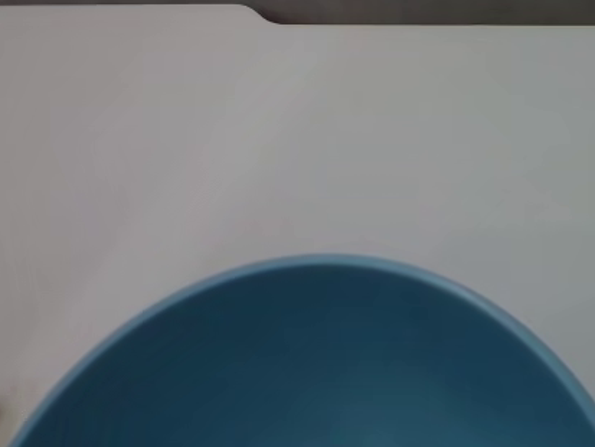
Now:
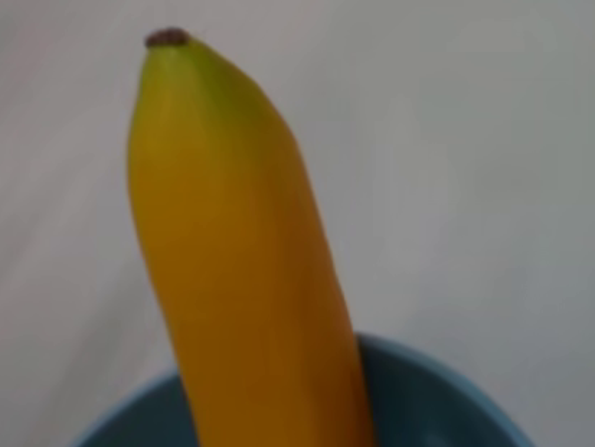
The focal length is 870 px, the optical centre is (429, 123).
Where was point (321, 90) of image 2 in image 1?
[227, 249]
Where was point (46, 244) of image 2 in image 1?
out of view
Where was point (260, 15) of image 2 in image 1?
[183, 189]
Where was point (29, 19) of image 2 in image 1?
out of view
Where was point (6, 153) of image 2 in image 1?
out of view
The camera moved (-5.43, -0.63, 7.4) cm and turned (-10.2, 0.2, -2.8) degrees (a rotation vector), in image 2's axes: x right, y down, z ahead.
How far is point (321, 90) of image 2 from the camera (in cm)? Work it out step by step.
Match in image 1: (227, 249)
Lens distortion: small
With the camera's turn undone = (227, 249) rotated by (10.2, -0.2, 2.8) degrees = (223, 83)
Parallax in x = 223 − 321 = -98 px
Pixels from centre = 223 − 429 = -206 px
Depth = (focal length × move right − pixels from centre × move ahead) ÷ parallax = (870 × (-5.43) − (-206) × 7.4) ÷ (-98) = (-4724.1 − (-1524.4)) ÷ (-98) = -3199.7 ÷ (-98) = 32.6 cm
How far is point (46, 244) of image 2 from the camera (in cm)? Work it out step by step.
Match in image 1: out of view, so can't triangulate
Depth by eye ≈ 30.8 cm
